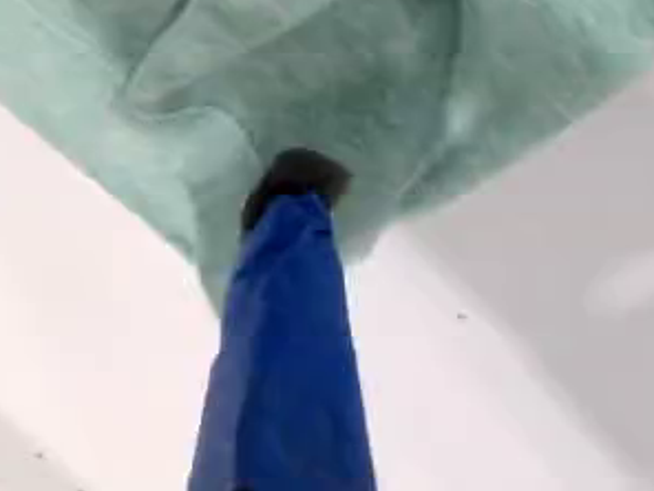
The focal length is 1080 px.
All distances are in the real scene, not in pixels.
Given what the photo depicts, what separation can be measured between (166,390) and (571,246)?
4.12 inches

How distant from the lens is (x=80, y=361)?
0.247 metres

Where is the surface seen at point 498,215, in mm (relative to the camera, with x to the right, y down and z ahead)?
(27, -5, 174)

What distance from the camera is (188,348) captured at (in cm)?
22.8

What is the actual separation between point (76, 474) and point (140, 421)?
0.121ft

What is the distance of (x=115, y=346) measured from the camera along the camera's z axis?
0.238m

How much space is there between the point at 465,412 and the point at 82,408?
102 millimetres

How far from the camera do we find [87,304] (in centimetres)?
23.5

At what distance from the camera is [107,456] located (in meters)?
0.264

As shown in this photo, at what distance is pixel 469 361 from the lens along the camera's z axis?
0.193 metres

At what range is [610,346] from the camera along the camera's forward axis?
17.9cm

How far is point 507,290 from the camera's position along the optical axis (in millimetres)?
181

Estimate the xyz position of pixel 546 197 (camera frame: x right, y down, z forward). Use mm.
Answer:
(33, -7, 169)

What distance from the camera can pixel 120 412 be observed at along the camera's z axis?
9.92 inches

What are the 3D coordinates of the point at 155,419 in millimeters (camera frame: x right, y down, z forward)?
(-40, 40, 248)

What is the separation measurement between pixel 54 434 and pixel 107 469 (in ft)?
0.054
